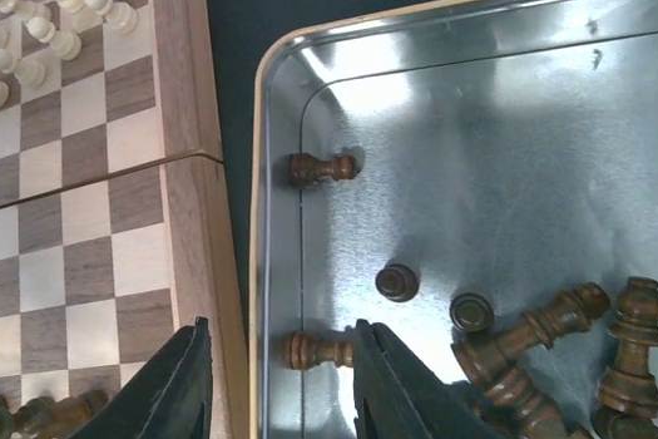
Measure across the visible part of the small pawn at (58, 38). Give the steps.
Real size ≈ 2.7 cm
Edge pixels: (33, 19), (77, 53)
Size in the image = √((77 − 33)² + (53 − 19)²) = 56 px
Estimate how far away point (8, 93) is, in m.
0.29
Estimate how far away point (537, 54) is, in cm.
19.7
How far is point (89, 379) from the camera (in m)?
0.23
